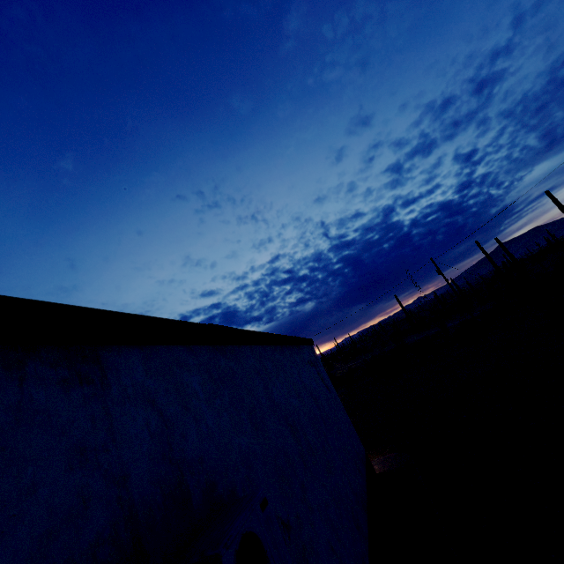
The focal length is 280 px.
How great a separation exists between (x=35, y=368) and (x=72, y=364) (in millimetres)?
222

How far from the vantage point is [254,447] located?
3322 mm

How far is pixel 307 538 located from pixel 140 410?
2.79 meters

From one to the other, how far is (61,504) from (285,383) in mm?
4421

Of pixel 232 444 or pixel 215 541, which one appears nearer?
pixel 215 541

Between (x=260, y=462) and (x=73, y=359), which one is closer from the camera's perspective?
(x=73, y=359)

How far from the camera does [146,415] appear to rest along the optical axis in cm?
214

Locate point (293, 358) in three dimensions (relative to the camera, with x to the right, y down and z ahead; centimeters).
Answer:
(31, 197, 729)

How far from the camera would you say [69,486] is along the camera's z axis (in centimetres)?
147

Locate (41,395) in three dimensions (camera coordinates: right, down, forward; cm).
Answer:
(-133, 63, 157)

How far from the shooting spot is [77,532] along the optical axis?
1.40m

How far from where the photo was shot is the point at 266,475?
3.26 meters

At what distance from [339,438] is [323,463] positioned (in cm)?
239

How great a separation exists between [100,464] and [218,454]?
4.06ft

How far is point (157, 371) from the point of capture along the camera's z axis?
2490 mm

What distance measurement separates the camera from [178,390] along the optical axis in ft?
8.57

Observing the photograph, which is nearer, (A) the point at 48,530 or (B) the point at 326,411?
(A) the point at 48,530

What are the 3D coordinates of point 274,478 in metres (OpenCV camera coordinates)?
(-0.09, 2.35, 3.39)

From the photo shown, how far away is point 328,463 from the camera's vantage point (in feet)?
18.0

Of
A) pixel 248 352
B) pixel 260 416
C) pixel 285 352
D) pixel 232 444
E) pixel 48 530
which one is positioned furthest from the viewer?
pixel 285 352

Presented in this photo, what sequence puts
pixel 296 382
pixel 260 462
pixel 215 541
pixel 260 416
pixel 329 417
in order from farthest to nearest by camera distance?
pixel 329 417, pixel 296 382, pixel 260 416, pixel 260 462, pixel 215 541

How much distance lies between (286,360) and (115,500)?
5053mm

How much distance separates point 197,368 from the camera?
3082mm
